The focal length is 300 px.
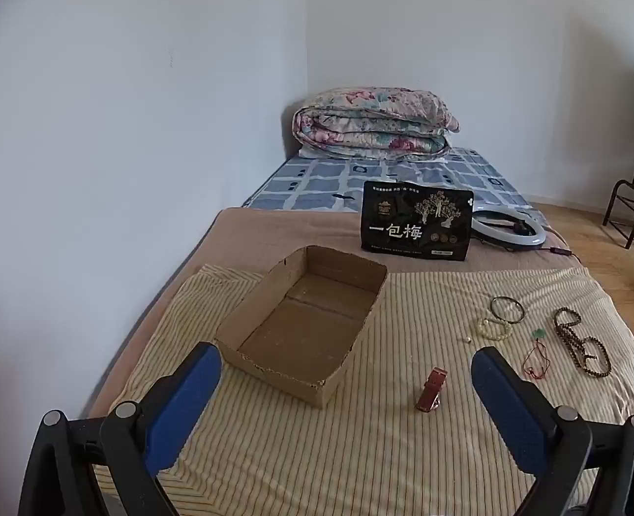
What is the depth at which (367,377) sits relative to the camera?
390mm

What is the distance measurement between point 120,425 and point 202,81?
0.773 m

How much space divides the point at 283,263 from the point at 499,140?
1723 mm

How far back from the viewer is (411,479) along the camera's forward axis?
26.3 centimetres

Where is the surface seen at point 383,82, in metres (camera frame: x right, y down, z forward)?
(0.361, -1.009, 1.510)

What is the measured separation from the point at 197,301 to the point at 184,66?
511 mm

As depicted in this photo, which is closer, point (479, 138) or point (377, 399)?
point (377, 399)

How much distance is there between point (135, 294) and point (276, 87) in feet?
3.279

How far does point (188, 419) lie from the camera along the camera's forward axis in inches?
3.33

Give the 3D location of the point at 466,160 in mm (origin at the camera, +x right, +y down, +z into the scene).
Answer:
(752, -502, 1367)

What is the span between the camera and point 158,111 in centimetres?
49.7

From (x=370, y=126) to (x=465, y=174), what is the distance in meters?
0.463

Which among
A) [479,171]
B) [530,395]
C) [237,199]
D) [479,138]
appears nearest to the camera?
[530,395]

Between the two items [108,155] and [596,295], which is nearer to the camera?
[108,155]

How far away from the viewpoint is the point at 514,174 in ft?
5.350

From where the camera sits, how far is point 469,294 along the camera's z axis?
513 mm

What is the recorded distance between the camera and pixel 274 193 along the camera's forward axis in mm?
1016

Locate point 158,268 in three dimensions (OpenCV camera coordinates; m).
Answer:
(-0.331, 0.020, 0.571)

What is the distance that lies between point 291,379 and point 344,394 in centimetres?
9.0

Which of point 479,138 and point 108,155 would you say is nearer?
point 108,155

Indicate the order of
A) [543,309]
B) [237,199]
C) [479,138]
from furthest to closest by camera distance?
[479,138] > [237,199] > [543,309]

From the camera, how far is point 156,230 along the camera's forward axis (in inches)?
21.92

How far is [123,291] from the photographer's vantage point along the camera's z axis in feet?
1.538
